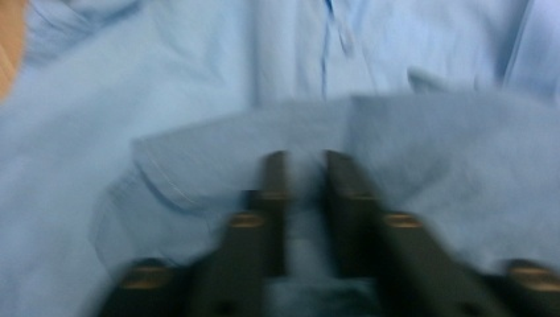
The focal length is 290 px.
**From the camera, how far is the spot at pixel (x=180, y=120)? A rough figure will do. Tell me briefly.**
Looks like 13 centimetres.

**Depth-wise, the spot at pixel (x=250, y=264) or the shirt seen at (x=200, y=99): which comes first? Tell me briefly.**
Closer: the spot at pixel (x=250, y=264)

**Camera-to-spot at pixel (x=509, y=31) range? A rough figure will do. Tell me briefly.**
Roughly 15 centimetres from the viewpoint.

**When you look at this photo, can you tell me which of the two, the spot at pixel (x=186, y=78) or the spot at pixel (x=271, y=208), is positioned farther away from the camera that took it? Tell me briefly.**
The spot at pixel (x=186, y=78), by depth.

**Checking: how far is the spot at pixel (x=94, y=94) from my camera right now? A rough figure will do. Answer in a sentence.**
I'd say 14 centimetres.

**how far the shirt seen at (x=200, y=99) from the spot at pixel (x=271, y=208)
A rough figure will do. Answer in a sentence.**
They're about 8 centimetres apart.

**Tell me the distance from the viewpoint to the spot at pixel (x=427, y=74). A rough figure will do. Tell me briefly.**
Close to 14 centimetres.

